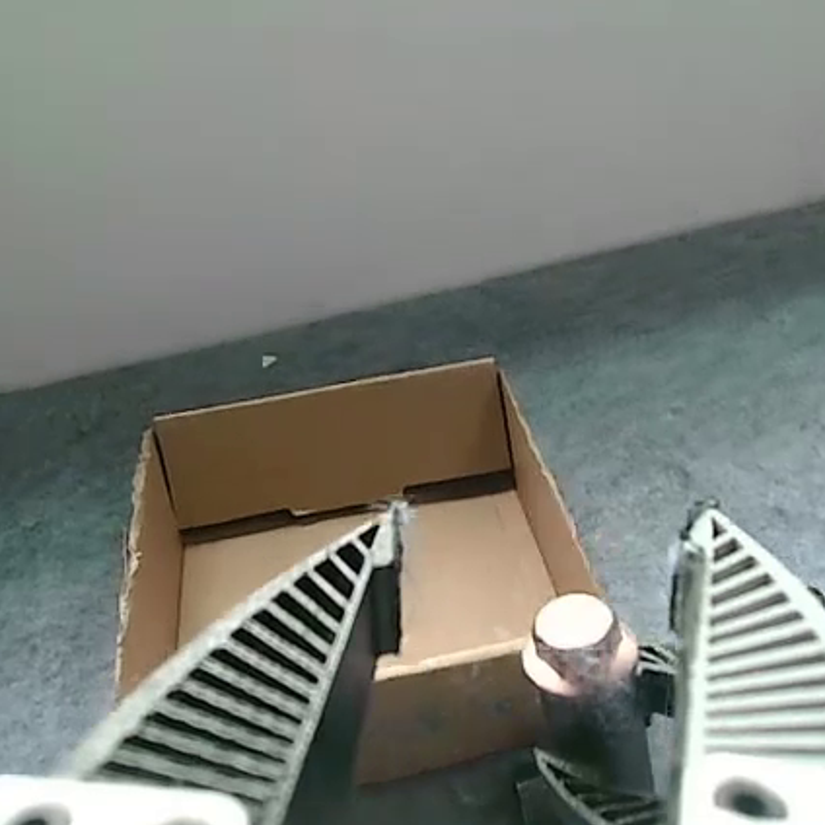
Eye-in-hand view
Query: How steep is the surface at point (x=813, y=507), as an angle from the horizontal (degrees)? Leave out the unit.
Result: 0
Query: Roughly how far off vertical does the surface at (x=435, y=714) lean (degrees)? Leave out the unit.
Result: 2
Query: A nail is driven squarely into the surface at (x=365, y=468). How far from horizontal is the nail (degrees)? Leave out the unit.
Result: 26
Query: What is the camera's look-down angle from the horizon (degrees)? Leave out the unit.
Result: 37
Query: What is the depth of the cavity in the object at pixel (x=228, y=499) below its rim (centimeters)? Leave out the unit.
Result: 5.1
